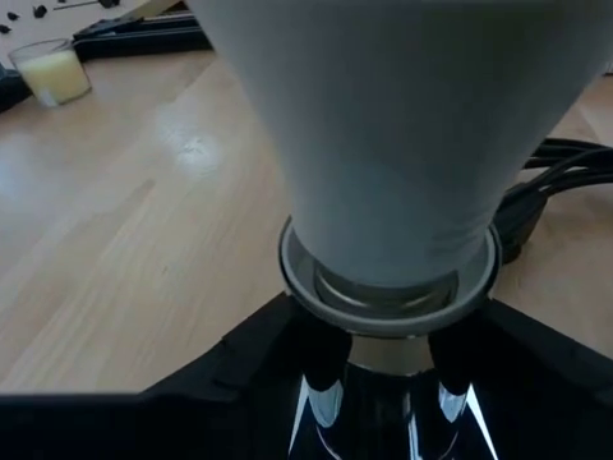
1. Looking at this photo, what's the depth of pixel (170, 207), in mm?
234 mm.
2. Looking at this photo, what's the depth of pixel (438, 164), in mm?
50 mm.
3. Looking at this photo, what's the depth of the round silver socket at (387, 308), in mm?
74 mm.
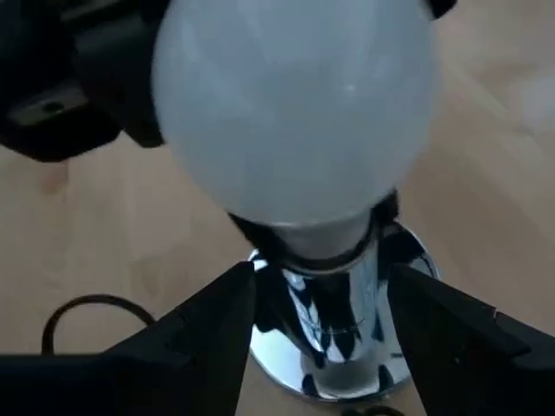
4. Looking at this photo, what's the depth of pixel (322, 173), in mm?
72 mm.
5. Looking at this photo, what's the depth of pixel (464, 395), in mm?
68 mm.
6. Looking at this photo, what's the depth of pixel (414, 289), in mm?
87 mm.
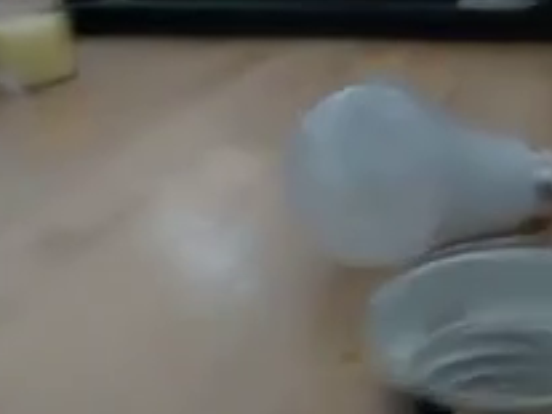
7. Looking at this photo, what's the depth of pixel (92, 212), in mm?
392 mm.
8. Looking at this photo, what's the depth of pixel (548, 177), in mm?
313 mm.
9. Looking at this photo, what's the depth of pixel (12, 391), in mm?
264 mm.
